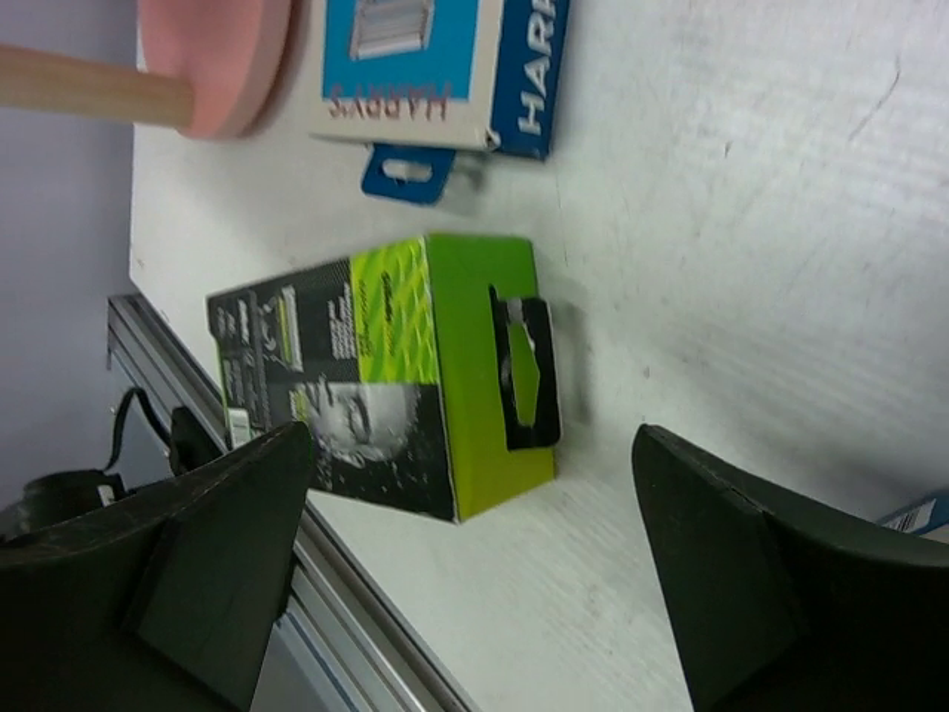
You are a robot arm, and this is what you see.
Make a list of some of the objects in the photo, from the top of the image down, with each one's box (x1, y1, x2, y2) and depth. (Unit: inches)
1. blue and white box: [311, 0, 569, 159]; 7.8 in
2. pink plunger: [0, 0, 292, 139]; 13.3 in
3. green and black box: [208, 234, 561, 522]; 7.8 in
4. blue and white box: [879, 490, 949, 543]; 5.6 in

